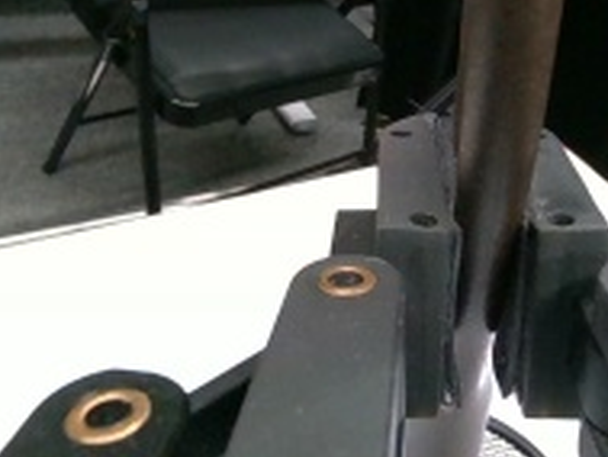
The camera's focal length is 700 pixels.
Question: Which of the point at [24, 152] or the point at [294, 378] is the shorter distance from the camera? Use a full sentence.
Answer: Checking the point at [24, 152] against the point at [294, 378], the one with less depth is the point at [294, 378].

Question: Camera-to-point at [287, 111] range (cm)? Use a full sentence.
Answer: The estimated depth of the point at [287, 111] from the camera is 160.8 centimeters.

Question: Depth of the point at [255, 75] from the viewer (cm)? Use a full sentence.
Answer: From where the picture was taken, the point at [255, 75] is about 99.3 centimeters away.

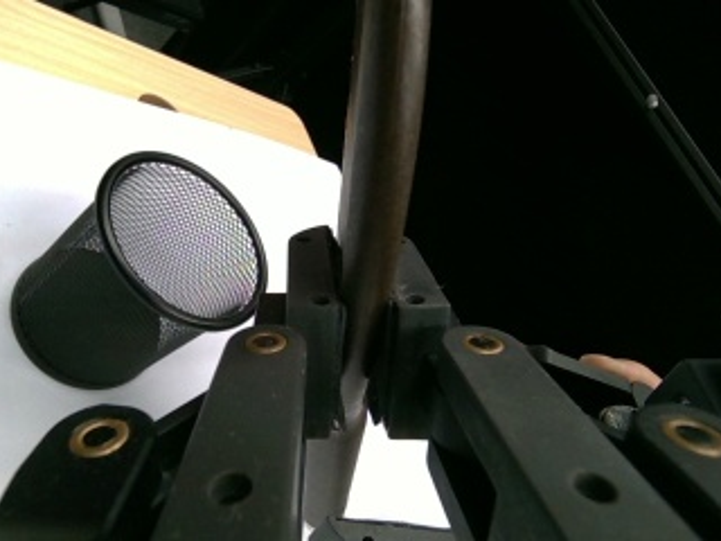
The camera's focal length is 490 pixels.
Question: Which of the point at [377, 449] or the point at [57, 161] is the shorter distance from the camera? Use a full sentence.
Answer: Checking the point at [377, 449] against the point at [57, 161], the one with less depth is the point at [57, 161].

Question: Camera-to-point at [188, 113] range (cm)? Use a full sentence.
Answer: The estimated depth of the point at [188, 113] from the camera is 45.3 centimeters.

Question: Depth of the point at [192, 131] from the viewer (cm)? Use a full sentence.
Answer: From where the picture was taken, the point at [192, 131] is about 41.2 centimeters away.

